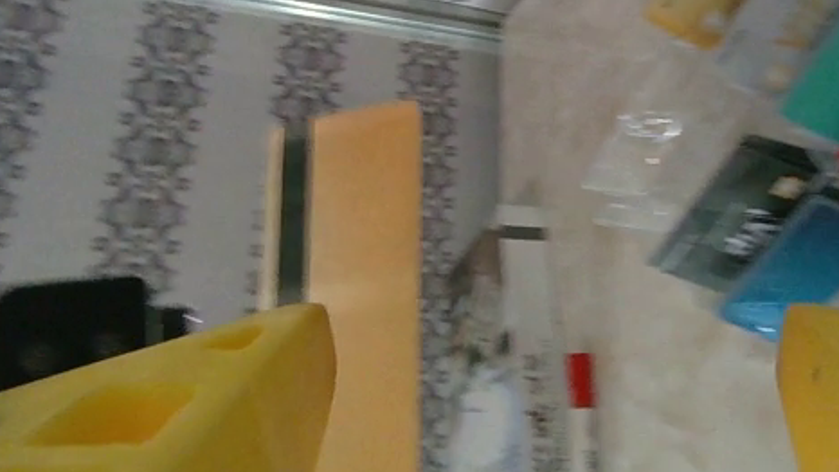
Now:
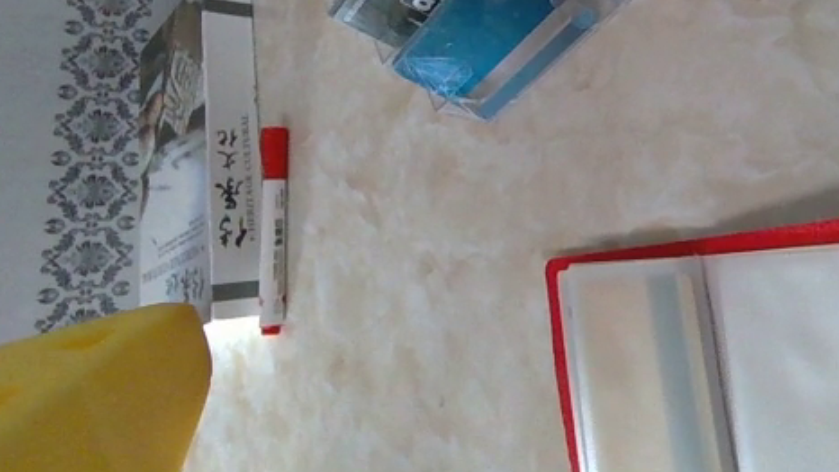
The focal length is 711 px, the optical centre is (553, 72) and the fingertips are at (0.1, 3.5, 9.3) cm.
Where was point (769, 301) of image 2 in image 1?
out of view
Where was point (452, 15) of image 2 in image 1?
[778, 260]
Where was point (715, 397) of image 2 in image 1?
out of view
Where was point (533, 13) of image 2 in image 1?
out of view
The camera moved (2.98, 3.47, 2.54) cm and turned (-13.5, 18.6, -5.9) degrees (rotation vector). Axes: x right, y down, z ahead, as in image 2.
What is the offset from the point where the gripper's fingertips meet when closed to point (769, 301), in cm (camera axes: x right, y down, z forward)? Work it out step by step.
Same point in image 1: out of view, so can't triangulate
Depth by eye ~ 22.4 cm
Right of the camera = (x - centre x) * depth / focal length = (769 - 553) * 22.4 / 711 = 6.8 cm
Down from the camera = (y - centre y) * depth / focal length = (301 - 72) * 22.4 / 711 = 7.2 cm
From the fingertips = (right, down, depth) - fingertips = (6.8, 7.2, 22.4) - (0.1, 3.5, 9.3) = (6.7, 3.7, 13.1) cm
Between the fingers? no
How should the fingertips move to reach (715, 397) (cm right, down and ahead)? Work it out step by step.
Same point in image 1: out of view, so can't triangulate
Depth by eye ~ 23.8 cm
Right of the camera = (x - centre x) * depth / focal length = (715 - 553) * 23.8 / 711 = 5.4 cm
Down from the camera = (y - centre y) * depth / focal length = (397 - 72) * 23.8 / 711 = 10.9 cm
From the fingertips = (right, down, depth) - fingertips = (5.4, 10.9, 23.8) - (0.1, 3.5, 9.3) = (5.3, 7.4, 14.5) cm
Between the fingers? no
